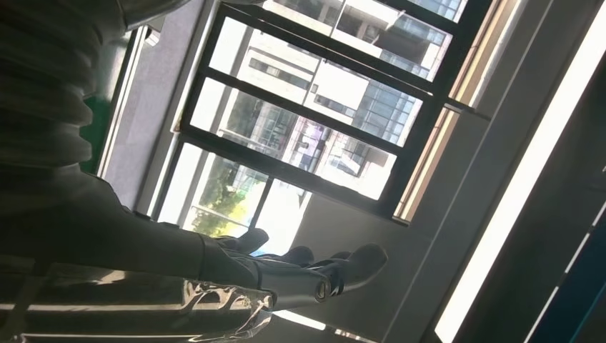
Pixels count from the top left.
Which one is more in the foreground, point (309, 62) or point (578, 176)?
Point (578, 176)

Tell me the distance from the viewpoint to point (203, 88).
Approximately 2.67 m

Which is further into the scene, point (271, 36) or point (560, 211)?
Point (271, 36)

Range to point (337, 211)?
Approximately 2.62 m

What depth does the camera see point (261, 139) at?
Approximately 2.71 m

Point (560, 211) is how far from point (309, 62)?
Approximately 2.22 m

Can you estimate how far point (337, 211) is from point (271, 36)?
Approximately 1.61 m

